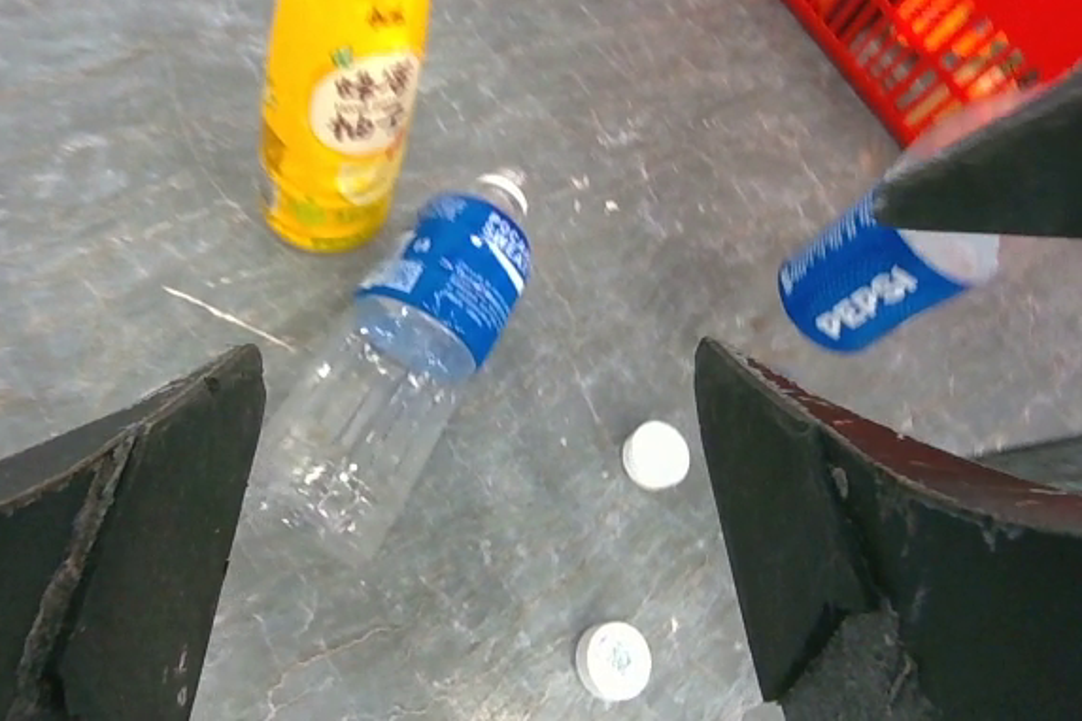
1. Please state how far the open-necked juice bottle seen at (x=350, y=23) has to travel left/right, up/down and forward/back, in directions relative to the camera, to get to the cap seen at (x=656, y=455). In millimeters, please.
right by 131 / down by 178 / forward by 104
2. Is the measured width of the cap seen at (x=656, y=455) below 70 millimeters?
Yes.
